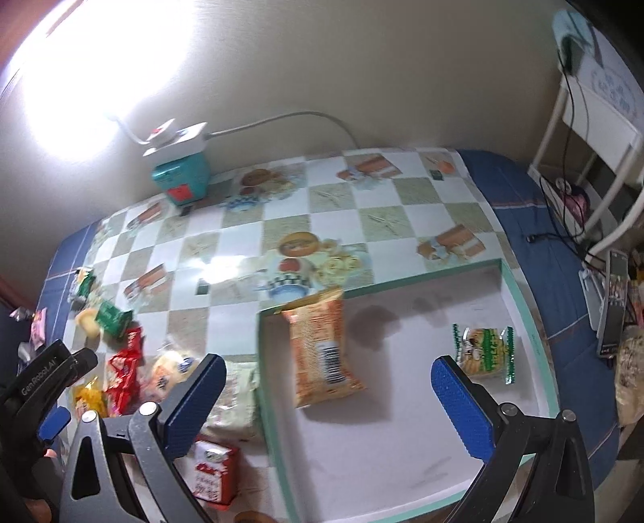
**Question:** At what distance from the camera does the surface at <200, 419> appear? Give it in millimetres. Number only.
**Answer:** 76

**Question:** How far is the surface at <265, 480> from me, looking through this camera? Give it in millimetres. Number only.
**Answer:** 182

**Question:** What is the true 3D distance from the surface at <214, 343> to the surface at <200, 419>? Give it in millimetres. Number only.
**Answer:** 196

